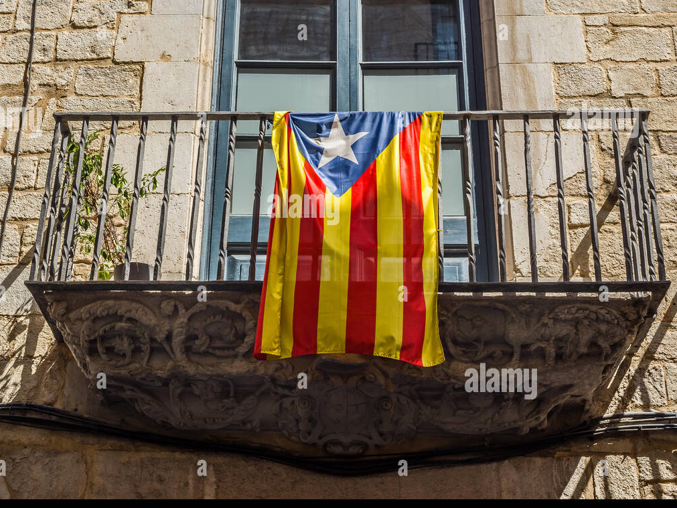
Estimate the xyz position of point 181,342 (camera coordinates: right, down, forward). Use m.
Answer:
(-0.68, 0.38, 4.34)

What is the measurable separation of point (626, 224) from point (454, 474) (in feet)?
4.41

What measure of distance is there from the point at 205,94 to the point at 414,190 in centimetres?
158

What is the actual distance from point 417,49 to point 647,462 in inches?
103

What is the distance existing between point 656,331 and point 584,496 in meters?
0.89

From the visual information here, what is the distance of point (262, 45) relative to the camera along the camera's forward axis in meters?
5.83

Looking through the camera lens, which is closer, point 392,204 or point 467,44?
point 392,204

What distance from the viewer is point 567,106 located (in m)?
5.36

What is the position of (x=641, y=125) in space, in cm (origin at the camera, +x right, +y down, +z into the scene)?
(143, -60, 478)

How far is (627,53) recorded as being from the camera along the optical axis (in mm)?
5527

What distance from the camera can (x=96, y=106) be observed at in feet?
17.6

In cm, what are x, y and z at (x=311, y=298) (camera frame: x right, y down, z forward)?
(-12, 19, 429)

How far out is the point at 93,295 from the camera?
14.2 feet

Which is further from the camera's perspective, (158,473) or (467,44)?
(467,44)

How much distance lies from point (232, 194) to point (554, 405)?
1.97 metres

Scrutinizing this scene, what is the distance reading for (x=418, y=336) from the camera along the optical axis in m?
4.23

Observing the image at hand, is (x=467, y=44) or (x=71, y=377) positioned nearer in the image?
(x=71, y=377)

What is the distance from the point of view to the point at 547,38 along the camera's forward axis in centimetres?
557

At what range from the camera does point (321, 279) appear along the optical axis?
4.31 metres

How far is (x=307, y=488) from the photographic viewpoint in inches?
177

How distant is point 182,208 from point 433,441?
1.71 m
